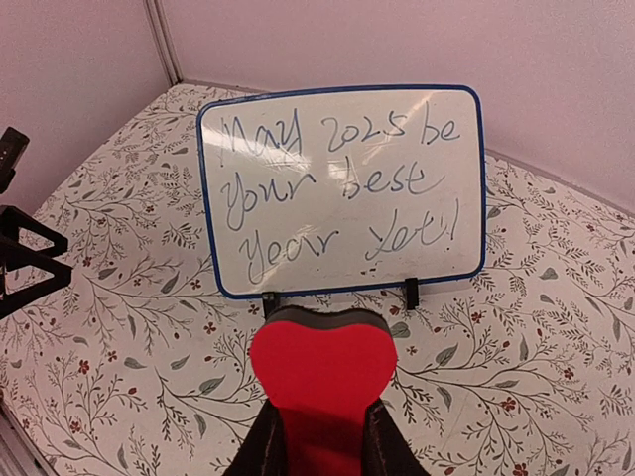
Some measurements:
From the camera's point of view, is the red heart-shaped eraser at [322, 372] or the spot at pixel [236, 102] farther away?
spot at pixel [236, 102]

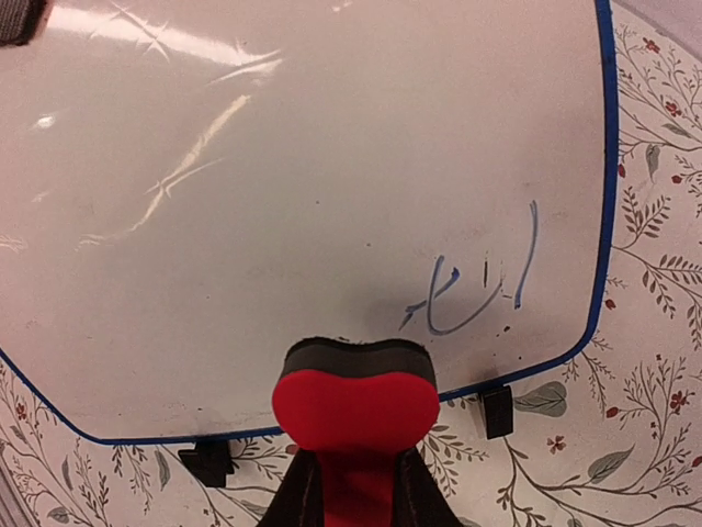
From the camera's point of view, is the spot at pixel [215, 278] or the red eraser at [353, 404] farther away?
spot at pixel [215, 278]

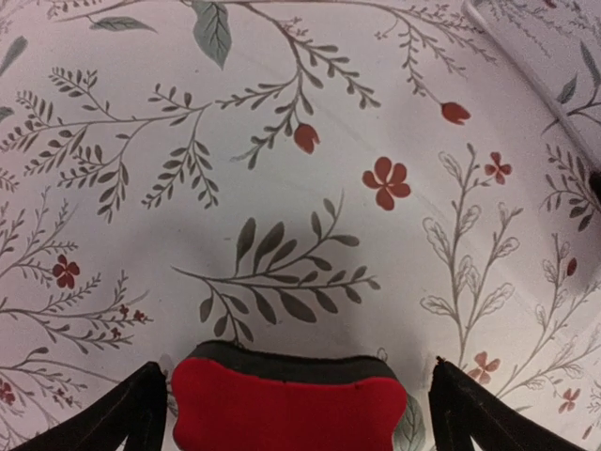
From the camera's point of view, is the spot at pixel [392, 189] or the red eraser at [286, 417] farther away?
spot at pixel [392, 189]

